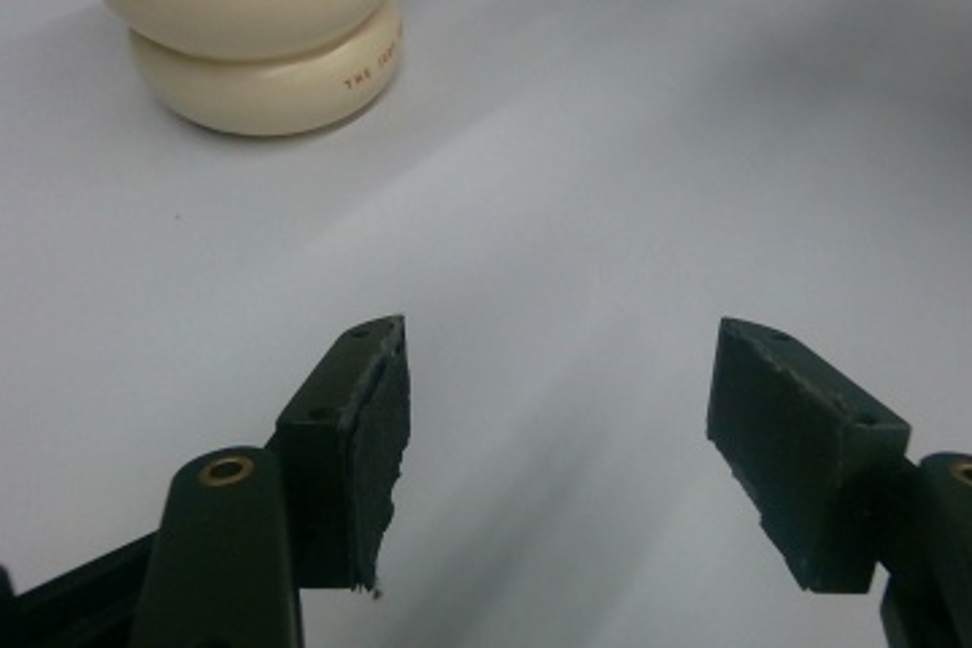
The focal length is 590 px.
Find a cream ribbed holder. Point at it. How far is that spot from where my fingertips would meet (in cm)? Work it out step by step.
Where the fingertips would meet: pixel (560, 363), depth ≈ 11.4 cm
Cream ribbed holder: pixel (257, 66), depth ≈ 20.1 cm
Ahead = object depth - fingertip depth = 20.1 - 11.4 = 8.7 cm
Right of the fingertips ≈ -9.7 cm
Down from the fingertips ≈ -9.7 cm
Total distance = √(ahead² + right² + down²) = √(8.7² + (-9.7)² + (-9.7)²) = 16.2 cm
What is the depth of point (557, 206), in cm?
22.4
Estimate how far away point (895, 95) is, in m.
0.277
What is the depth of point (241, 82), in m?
0.203
